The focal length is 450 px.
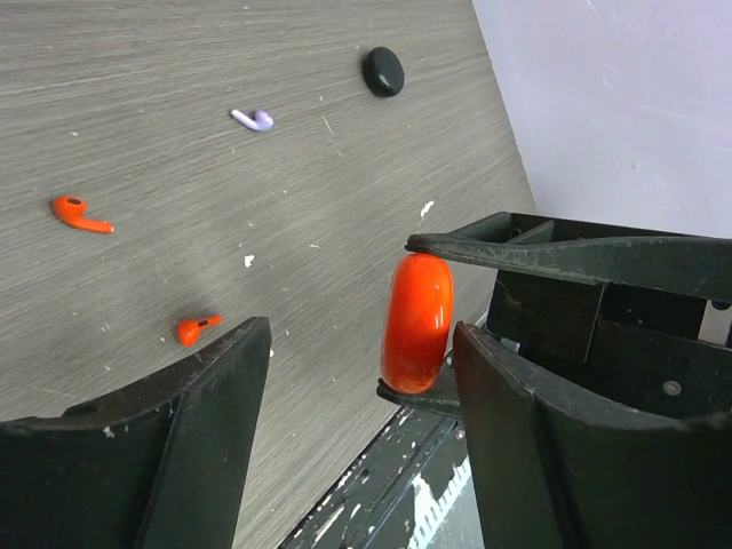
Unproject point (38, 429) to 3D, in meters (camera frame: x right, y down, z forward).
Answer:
(-0.033, 0.015, 0.044)

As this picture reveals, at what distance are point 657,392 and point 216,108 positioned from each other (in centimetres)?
31.8

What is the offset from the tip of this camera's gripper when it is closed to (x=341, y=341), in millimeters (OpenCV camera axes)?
(-19, 39, 236)

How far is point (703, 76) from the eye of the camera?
0.56m

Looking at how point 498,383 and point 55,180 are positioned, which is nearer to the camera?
point 498,383

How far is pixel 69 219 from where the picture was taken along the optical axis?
24.5 cm

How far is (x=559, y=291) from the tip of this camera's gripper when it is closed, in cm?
10.3

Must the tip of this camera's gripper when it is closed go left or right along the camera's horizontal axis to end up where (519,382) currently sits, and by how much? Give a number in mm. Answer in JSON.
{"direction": "right", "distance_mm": 33}

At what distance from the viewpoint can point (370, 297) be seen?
417 millimetres

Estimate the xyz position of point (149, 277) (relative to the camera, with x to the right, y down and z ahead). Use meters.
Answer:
(-0.135, 0.001, 0.278)

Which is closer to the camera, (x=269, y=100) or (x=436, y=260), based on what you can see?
(x=436, y=260)

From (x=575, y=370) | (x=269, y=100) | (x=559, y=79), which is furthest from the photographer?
(x=559, y=79)

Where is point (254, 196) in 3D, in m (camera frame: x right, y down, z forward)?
(-0.085, -0.061, 0.340)

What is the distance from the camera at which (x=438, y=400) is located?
162 millimetres

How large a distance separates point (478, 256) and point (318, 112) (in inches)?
11.38

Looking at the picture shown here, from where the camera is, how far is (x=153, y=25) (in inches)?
11.75

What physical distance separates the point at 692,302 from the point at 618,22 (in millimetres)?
560

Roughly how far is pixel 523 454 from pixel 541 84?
0.70 m

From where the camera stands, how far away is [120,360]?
26.1cm

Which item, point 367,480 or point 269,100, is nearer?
point 269,100

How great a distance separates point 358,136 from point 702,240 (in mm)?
328

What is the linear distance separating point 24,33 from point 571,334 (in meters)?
0.33

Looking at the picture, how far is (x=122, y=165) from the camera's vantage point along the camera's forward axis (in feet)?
0.90

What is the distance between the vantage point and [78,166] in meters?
0.26

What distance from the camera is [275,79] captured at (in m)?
0.37

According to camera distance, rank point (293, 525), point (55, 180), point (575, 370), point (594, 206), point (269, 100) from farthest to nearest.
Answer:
point (594, 206) > point (269, 100) > point (293, 525) > point (55, 180) > point (575, 370)

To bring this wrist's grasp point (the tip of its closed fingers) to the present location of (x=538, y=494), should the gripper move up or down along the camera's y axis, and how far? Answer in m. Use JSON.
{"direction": "down", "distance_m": 0.021}
